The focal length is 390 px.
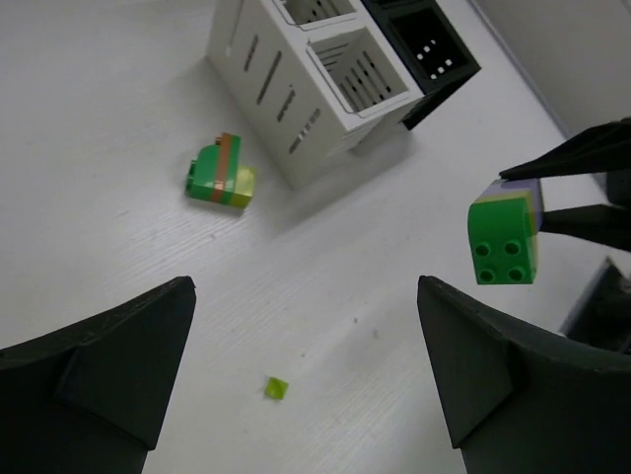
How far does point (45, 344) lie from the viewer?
85mm

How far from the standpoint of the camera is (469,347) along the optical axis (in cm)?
9.8

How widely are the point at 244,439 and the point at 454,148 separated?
1.536 ft

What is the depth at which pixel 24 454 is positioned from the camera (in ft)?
0.225

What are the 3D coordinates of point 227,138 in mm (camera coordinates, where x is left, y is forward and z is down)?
(90, 382, -103)

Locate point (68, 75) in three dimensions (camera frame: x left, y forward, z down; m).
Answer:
(0.240, 0.367, -0.160)

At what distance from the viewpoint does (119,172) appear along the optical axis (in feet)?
1.183

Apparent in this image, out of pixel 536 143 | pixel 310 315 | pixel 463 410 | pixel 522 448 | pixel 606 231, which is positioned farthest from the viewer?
pixel 536 143

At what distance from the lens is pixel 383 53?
1.204 ft

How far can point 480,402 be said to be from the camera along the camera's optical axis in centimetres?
9.2

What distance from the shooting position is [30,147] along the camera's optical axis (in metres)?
0.335

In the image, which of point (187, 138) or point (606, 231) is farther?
point (187, 138)

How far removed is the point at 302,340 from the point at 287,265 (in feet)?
0.255

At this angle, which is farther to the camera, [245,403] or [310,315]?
[310,315]

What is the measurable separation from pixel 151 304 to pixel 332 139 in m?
0.258

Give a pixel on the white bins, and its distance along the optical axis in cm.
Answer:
(295,90), 34.7 cm

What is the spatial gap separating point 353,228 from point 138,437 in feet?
1.196

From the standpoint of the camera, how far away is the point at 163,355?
123 millimetres
